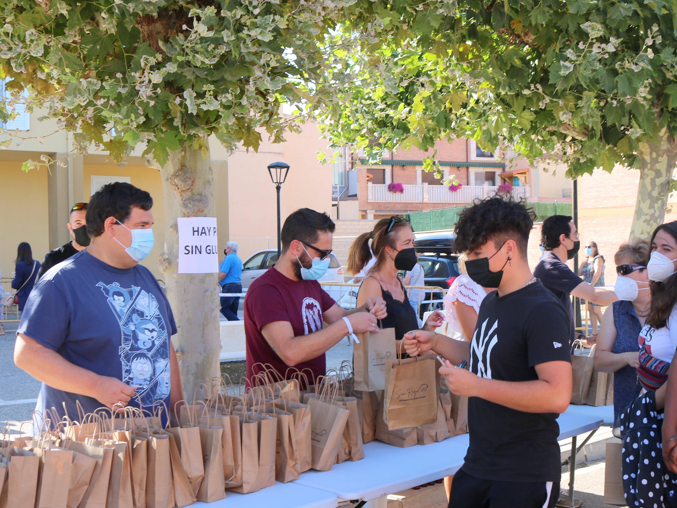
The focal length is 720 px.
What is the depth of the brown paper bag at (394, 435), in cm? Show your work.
Edge pixels: (376, 421), (417, 443)
Real span ≈ 24.3 cm
Span in the image = √((417 - 376)² + (443 - 421)²) = 47 px
Distance = focal length · real span / span in the image = 720 · 24.3 / 47 = 372.3 cm
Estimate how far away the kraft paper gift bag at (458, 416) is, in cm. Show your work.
Edge pixels: (458, 395), (459, 434)
Real span ≈ 22.0 cm
Span in the image = √((459 - 458)² + (434 - 395)²) = 39 px
Distance = focal length · real span / span in the image = 720 · 22.0 / 39 = 406.2 cm
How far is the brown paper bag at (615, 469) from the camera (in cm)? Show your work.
Edge pixels: (615, 441), (615, 505)
Real span ≈ 33.6 cm
Span in the image = 505 - 441 = 64 px
Distance = focal length · real span / span in the image = 720 · 33.6 / 64 = 378.0 cm
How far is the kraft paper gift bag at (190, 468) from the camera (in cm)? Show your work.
Edge pixels: (180, 427), (190, 504)
Real span ≈ 30.4 cm
Span in the image = √((190 - 180)² + (504 - 427)²) = 78 px
Distance = focal length · real span / span in the image = 720 · 30.4 / 78 = 280.6 cm
